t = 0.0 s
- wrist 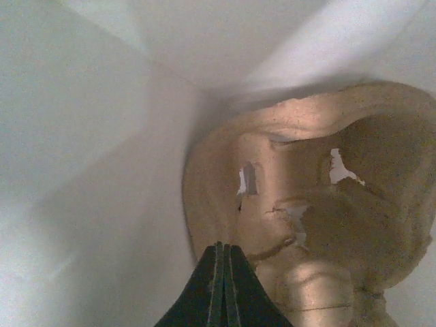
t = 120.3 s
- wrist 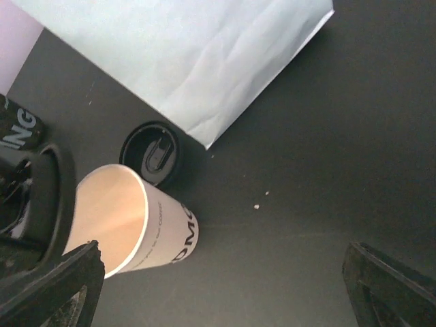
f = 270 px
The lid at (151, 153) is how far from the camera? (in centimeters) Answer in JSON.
{"estimate_cm": 34.3}
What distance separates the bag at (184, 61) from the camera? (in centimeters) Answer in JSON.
{"estimate_cm": 21.1}
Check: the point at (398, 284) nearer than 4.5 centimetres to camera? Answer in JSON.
{"estimate": false}
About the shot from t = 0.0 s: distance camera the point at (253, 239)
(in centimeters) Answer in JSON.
{"estimate_cm": 18.1}
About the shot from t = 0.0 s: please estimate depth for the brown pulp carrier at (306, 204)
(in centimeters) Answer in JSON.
{"estimate_cm": 19.3}
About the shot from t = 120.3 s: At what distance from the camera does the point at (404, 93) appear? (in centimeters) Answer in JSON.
{"estimate_cm": 25.2}
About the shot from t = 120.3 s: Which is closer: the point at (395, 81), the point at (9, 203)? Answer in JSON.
{"estimate": "point at (9, 203)"}
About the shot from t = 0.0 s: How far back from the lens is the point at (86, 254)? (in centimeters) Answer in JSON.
{"estimate_cm": 11.7}
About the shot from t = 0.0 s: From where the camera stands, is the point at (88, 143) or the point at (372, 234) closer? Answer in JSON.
{"estimate": "point at (88, 143)"}
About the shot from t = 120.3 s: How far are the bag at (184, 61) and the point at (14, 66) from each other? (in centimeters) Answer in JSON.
{"estimate_cm": 63.4}
